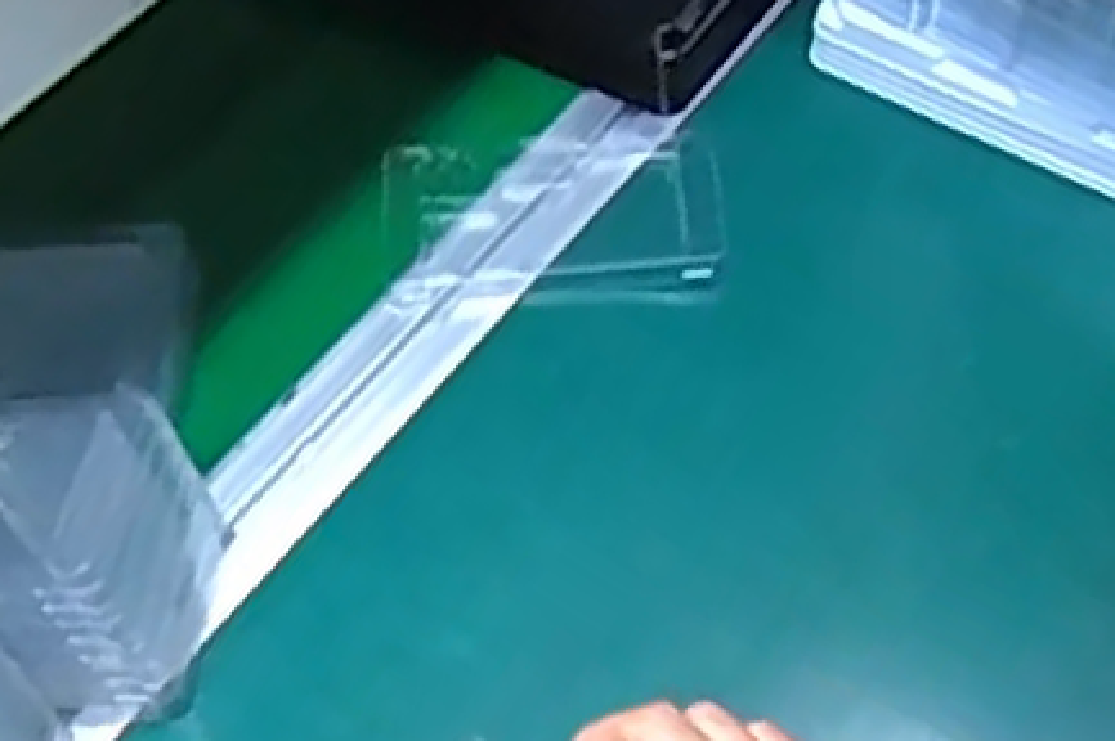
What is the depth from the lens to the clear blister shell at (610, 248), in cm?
62.3
